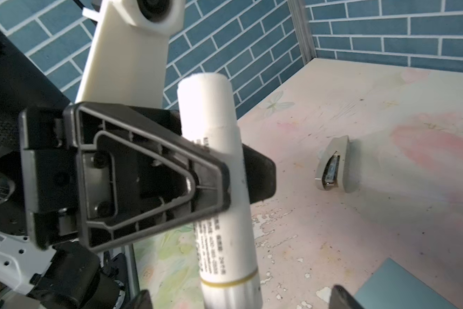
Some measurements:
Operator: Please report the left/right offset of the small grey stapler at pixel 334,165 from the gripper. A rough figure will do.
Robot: 17 centimeters right
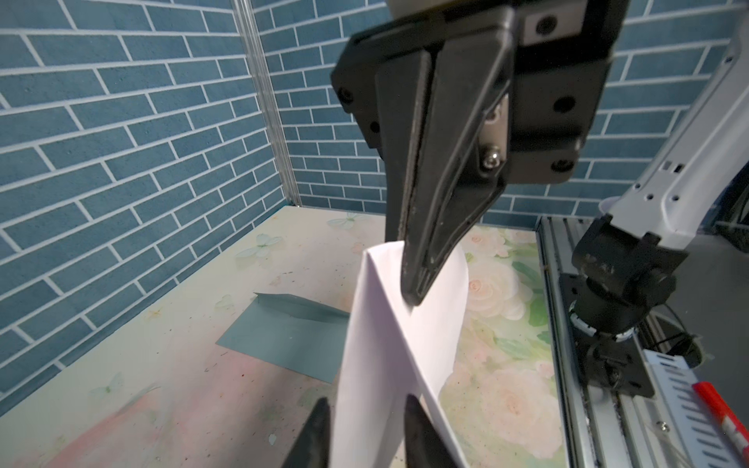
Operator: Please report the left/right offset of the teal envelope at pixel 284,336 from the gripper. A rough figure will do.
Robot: 13 centimeters left
